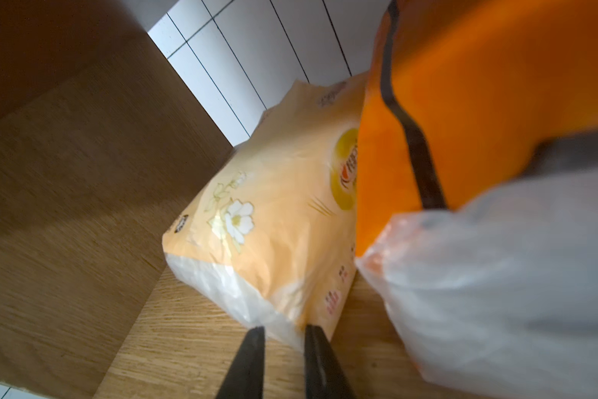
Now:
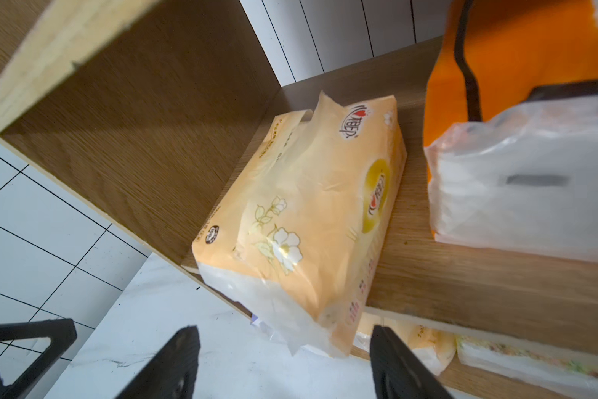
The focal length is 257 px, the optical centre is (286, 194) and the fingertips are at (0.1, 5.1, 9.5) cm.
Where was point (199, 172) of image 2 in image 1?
[120, 265]
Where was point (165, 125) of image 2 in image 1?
[65, 216]
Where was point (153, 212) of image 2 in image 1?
[39, 339]
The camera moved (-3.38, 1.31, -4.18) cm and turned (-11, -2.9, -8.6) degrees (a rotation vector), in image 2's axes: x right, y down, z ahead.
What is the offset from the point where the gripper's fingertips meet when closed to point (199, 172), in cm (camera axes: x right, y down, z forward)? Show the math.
In image 1: (120, 265)
Lens distortion: small
With the camera's turn undone = (120, 265) rotated by (11, 2.9, 8.6) degrees = (137, 190)
Disparity in x = 137 − 199 = -62 px
Pixels from centre = 137 − 286 = -149 px
Depth = (focal length × move right − pixels from centre × move ahead) / disparity = (257 × (-3.38) − (-149) × (-4.18)) / (-62) = (-868.66 − 622.82) / (-62) = -1491.48 / (-62) = 24.1 cm
Right of the camera ≈ -8.1 cm
Down from the camera ≈ -1.9 cm
Offset = (right, down, depth) − fingertips = (-8.1, -1.9, 24.1) − (0.1, 5.1, 9.5) = (-8.2, -7.0, 14.6) cm
Is that point where the fingertips would close? no
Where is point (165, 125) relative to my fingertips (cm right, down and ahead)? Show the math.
In image 1: (65, 216)
Lens distortion: small
With the camera's turn undone = (65, 216) rotated by (11, 2.9, 8.6) degrees = (87, 135)
Disparity in x = 87 − 165 = -78 px
Pixels from centre = 87 − 286 = -199 px
Depth = (focal length × move right − pixels from centre × move ahead) / disparity = (257 × (-3.38) − (-199) × (-4.18)) / (-78) = (-868.66 − 831.82) / (-78) = -1700.48 / (-78) = 21.8 cm
Right of the camera ≈ -10.2 cm
Down from the camera ≈ -5.5 cm
Offset = (right, down, depth) − fingertips = (-10.2, -5.5, 21.8) − (0.1, 5.1, 9.5) = (-10.3, -10.6, 12.3) cm
Is that point where the fingertips would close? no
